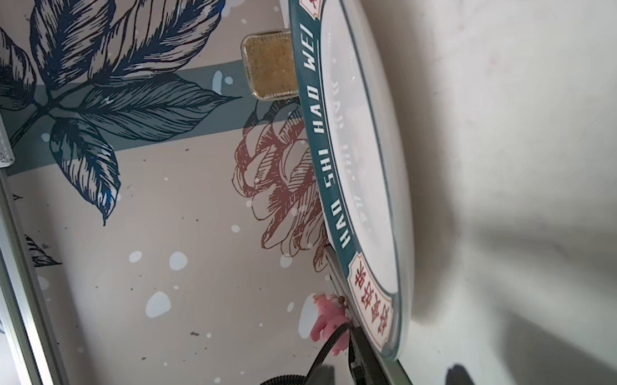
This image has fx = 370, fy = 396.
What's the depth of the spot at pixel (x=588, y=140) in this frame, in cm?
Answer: 4.8
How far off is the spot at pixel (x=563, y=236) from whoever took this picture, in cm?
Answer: 5.9
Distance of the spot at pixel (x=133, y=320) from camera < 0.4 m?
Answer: No
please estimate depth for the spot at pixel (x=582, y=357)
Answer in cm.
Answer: 6.2
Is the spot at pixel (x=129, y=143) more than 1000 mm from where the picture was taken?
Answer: No
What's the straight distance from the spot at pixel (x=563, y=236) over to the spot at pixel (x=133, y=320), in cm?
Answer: 60.1
